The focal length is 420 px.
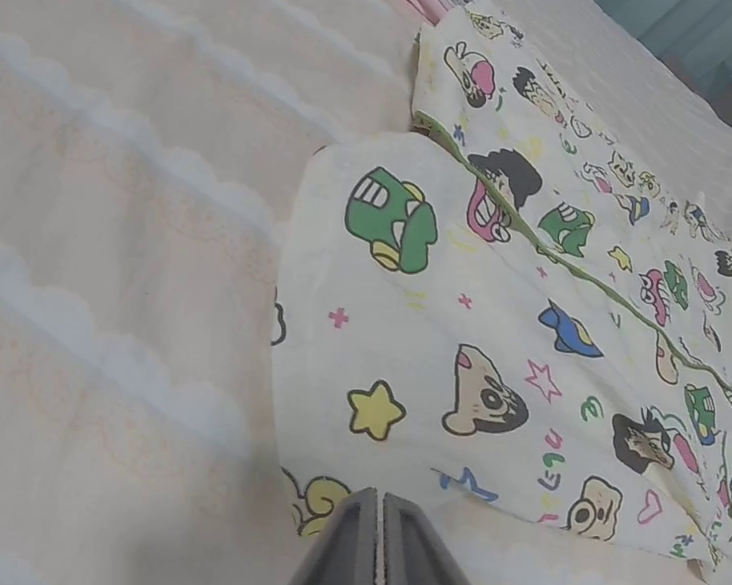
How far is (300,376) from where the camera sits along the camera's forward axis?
0.143m

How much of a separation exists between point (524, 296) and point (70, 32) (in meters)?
0.263

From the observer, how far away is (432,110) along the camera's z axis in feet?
0.711

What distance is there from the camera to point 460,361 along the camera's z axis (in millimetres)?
172

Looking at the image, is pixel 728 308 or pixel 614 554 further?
pixel 728 308

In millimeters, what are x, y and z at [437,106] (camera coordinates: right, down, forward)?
(39, -104, 216)

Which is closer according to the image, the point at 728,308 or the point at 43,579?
the point at 43,579

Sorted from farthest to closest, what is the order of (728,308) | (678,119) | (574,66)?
(678,119) > (574,66) > (728,308)

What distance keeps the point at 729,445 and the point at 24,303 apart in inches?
17.75

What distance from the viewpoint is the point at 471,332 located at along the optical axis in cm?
17.9

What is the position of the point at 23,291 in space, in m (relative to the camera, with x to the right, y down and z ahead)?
(-0.111, 0.000, 0.111)

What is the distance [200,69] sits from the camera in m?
0.183

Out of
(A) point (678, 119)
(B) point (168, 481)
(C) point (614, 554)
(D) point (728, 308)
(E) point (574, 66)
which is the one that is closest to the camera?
(B) point (168, 481)

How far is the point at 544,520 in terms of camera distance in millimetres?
156

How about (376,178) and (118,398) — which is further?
(376,178)

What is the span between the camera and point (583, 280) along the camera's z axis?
241 millimetres

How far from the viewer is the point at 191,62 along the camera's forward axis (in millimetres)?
182

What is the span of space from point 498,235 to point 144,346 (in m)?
0.186

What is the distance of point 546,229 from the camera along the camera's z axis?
24.7cm

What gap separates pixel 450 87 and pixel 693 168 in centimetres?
65.9

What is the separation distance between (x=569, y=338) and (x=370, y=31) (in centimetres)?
24.3

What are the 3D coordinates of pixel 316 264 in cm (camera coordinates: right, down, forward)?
(-1.9, -1.1, 16.1)

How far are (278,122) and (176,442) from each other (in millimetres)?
150
